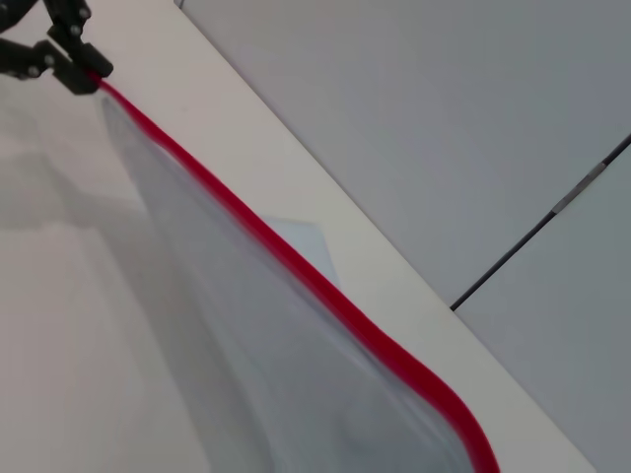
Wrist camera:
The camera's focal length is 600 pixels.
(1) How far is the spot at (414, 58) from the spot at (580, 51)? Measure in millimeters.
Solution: roughly 114 mm
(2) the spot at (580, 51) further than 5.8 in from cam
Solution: yep
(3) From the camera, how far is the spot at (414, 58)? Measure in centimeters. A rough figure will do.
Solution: roughly 43 cm
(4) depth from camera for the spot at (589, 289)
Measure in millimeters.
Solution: roughly 407 mm
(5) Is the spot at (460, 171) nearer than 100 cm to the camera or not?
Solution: yep
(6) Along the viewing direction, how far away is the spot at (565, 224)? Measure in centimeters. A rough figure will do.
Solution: roughly 40 cm
